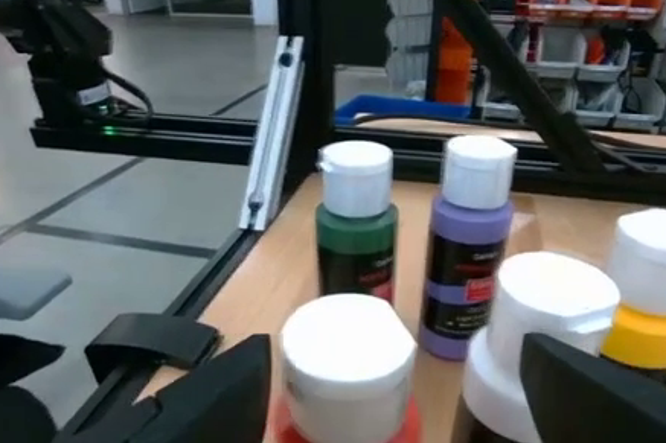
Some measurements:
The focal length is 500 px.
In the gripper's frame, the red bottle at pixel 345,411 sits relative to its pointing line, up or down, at 2 mm down.
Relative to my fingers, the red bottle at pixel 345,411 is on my left.
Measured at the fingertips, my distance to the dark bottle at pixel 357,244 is 87 mm.
